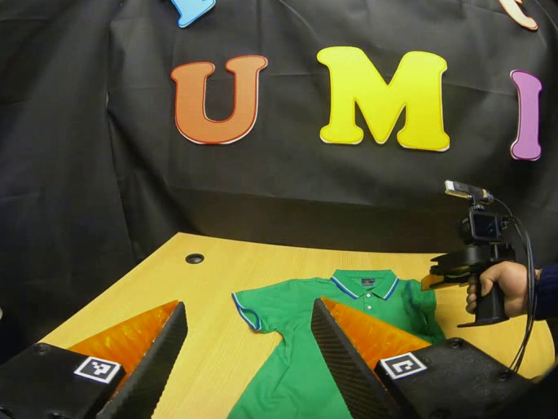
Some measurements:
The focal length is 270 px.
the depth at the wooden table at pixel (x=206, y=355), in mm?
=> The z-distance from the camera to the wooden table at pixel (x=206, y=355) is 360 millimetres.
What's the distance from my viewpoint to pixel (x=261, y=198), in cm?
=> The z-distance from the camera to pixel (x=261, y=198) is 70.5 centimetres.
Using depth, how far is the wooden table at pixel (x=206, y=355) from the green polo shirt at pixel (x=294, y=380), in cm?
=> The real-world distance between the wooden table at pixel (x=206, y=355) and the green polo shirt at pixel (x=294, y=380) is approximately 15.2 centimetres.
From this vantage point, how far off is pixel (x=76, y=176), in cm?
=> The z-distance from the camera to pixel (x=76, y=176) is 63.0 centimetres.
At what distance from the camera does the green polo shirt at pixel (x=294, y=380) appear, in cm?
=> The depth of the green polo shirt at pixel (x=294, y=380) is 31.5 centimetres.
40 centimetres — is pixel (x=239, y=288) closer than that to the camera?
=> no
